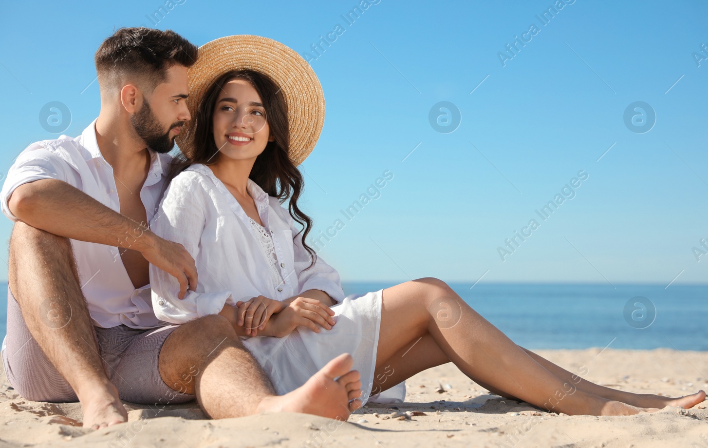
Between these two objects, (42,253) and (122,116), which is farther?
(122,116)

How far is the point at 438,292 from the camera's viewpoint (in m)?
2.84

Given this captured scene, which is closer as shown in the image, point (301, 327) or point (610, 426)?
point (610, 426)

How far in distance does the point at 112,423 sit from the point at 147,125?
6.07 ft

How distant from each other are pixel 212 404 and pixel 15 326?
46.9 inches

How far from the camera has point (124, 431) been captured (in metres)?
1.79

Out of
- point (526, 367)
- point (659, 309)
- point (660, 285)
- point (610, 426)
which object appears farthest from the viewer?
point (660, 285)

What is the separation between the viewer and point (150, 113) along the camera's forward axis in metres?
3.31

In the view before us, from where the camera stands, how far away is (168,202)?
291 centimetres

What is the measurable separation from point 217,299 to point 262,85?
1588 mm

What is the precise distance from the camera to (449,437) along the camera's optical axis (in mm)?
2050

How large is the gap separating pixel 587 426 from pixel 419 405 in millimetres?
1248

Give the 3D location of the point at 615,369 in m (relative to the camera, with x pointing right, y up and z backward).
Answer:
(2.94, -1.63, -6.41)

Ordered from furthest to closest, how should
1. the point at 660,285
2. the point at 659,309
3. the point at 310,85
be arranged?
the point at 660,285
the point at 659,309
the point at 310,85

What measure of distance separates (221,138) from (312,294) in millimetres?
1086

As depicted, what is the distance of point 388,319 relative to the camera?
287 cm

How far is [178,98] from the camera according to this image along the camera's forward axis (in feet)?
11.0

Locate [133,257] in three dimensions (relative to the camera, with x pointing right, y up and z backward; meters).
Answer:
(-1.23, -0.19, -3.15)

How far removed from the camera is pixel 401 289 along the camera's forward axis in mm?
2897

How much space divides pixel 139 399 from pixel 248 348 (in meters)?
0.57

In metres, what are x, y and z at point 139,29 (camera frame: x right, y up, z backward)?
(-1.31, 1.19, -3.42)

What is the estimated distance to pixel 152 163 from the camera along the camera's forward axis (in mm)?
3422
